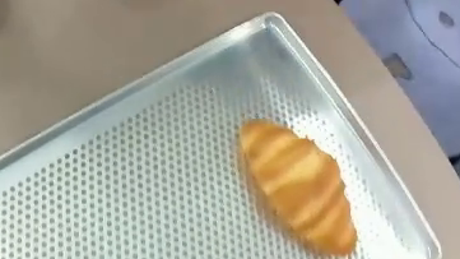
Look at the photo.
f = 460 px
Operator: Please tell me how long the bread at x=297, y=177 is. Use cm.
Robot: Roughly 13.8 centimeters.
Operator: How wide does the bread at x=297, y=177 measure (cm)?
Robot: roughly 6.9 centimeters
